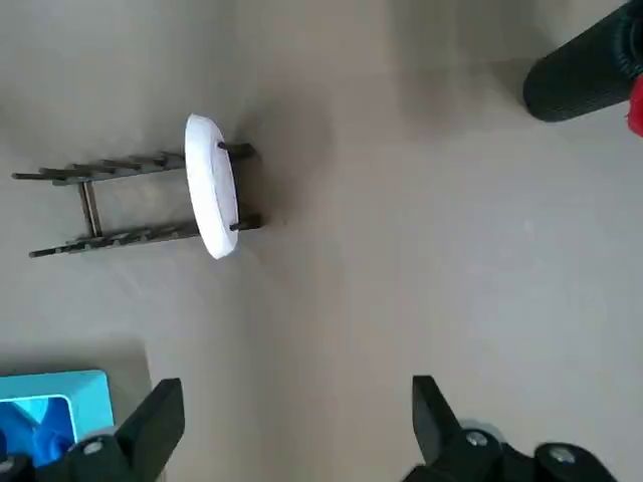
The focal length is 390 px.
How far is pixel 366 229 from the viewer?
60.0 cm

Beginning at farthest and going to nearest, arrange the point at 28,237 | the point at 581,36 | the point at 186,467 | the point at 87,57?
the point at 186,467 → the point at 28,237 → the point at 87,57 → the point at 581,36

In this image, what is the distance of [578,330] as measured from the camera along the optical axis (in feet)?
1.997

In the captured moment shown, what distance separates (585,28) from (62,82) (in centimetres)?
77.3

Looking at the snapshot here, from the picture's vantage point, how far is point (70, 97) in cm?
58.7

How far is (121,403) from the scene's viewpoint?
64.9 centimetres

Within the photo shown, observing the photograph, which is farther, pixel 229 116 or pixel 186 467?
pixel 186 467

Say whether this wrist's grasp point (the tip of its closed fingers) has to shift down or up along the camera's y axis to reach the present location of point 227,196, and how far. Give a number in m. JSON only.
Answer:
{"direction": "up", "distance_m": 0.114}

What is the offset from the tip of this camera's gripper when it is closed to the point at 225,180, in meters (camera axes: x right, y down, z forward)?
(-0.117, -0.136, 0.347)

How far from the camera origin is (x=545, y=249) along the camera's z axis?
1.951 ft

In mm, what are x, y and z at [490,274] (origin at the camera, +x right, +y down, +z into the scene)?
(261, 50, 602)

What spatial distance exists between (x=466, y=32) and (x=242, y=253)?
18.36 inches

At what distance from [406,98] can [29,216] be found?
61.5 cm

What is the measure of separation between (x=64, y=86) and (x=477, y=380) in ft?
2.588

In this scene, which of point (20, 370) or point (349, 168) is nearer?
point (349, 168)

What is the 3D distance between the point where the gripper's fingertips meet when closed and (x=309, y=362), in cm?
49.3

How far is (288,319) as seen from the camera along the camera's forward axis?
622 millimetres

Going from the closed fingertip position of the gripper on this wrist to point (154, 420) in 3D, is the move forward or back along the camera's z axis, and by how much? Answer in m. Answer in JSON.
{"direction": "back", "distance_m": 0.039}

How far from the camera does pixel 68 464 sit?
0.092 m

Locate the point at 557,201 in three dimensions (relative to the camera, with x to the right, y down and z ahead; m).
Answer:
(0.355, -0.063, 0.585)

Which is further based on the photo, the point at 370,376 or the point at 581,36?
the point at 370,376

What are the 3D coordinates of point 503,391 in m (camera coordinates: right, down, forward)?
(0.293, 0.240, 0.625)

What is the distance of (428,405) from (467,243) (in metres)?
0.521

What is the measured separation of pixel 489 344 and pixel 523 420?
5.61 inches

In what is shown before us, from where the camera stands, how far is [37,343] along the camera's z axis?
64.1 centimetres

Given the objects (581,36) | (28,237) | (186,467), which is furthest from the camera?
(186,467)

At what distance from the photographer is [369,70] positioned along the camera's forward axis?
569 mm
